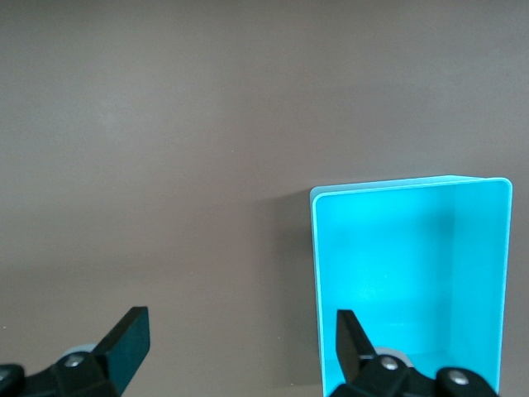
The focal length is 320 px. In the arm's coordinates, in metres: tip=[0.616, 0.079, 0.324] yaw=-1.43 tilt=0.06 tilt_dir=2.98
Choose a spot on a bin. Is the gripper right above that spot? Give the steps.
Bin: at (411, 281)
Where the gripper would land: (260, 202)
Offset right in the picture ~ 0.242 m
Offset up in the picture ~ -0.133 m
Picture right, in the arm's axes = (cos(yaw), sin(yaw)) = (cos(-1.43), sin(-1.43)) = (0.140, -0.990)
Picture up, in the arm's axes = (-sin(yaw), cos(yaw)) = (0.990, 0.140)
Move = offset right * picture right + offset up * picture up = 0.242 * (0.140, -0.990) + (-0.133) * (0.990, 0.140) = (-0.098, -0.258) m
New position = tip + move = (0.616, 0.079) + (-0.098, -0.258) = (0.518, -0.179) m
Distance to move = sqrt((-0.098)**2 + (-0.258)**2) = 0.276 m
Lined up (within 0.02 m)? 0.276 >= 0.02, so no
